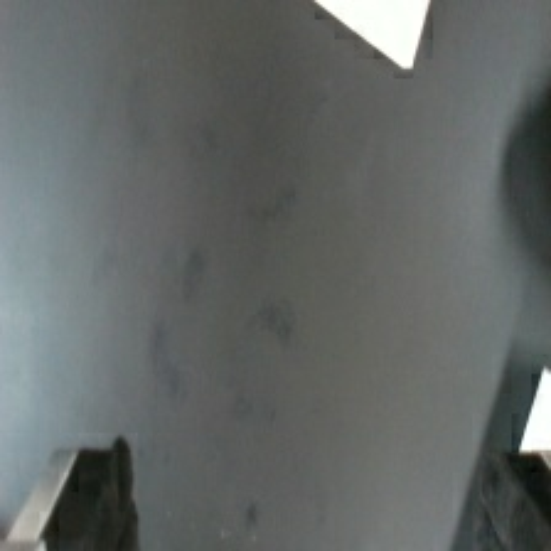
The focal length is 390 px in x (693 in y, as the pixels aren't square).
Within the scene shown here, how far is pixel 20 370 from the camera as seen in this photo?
185 millimetres

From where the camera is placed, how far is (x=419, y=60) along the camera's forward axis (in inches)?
6.59

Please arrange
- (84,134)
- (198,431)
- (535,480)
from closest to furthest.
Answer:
1. (535,480)
2. (84,134)
3. (198,431)

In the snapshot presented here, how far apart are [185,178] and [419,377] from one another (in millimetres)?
122

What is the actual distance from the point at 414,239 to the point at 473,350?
43mm

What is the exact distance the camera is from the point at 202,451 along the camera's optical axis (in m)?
0.19

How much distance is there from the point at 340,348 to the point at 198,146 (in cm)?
8.4

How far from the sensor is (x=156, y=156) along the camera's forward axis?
172mm

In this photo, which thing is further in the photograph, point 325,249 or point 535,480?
point 325,249

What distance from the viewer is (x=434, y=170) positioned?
174 millimetres

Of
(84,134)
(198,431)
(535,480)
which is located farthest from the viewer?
(198,431)

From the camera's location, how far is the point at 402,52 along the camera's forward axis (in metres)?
0.17

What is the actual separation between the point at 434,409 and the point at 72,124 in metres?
0.18

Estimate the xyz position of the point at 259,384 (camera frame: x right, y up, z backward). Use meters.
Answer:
(-0.010, -0.031, -0.188)

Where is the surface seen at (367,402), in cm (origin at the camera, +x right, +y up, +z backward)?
(4.3, -3.6, -19.0)

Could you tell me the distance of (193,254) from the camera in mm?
178

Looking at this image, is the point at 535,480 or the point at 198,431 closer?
the point at 535,480

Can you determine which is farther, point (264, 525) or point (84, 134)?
point (264, 525)

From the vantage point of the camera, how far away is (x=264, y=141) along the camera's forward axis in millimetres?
172

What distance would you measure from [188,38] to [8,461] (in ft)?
0.48

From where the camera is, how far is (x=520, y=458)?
75 mm

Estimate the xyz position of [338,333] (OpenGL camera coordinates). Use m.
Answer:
(0.028, -0.017, -0.185)

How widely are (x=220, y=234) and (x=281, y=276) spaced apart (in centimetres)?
3.0
